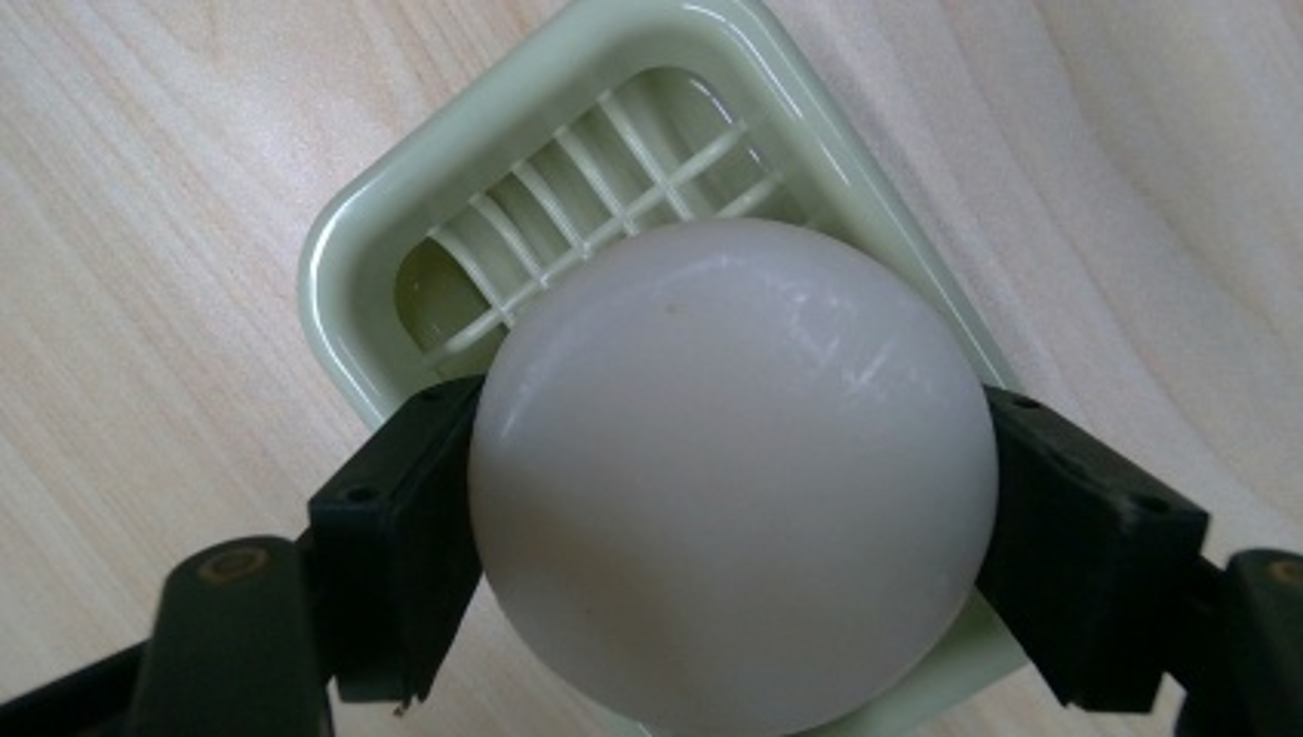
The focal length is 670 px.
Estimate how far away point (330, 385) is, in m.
0.14
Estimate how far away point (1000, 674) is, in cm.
10.4
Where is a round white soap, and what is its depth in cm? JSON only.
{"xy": [736, 443], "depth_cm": 7.2}
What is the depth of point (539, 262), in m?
0.12
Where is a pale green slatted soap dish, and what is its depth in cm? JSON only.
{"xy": [653, 118], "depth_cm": 11.0}
